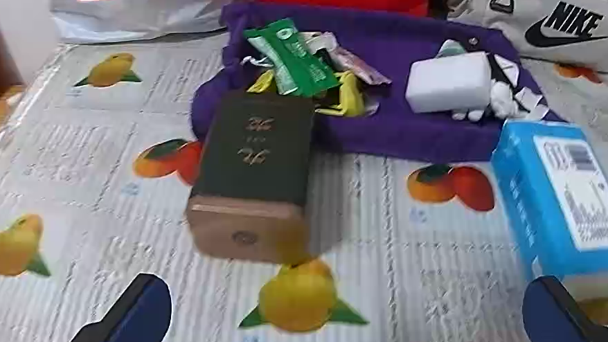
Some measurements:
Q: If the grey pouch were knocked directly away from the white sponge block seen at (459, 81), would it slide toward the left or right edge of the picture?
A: right
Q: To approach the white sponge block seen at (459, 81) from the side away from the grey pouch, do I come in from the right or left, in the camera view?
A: left
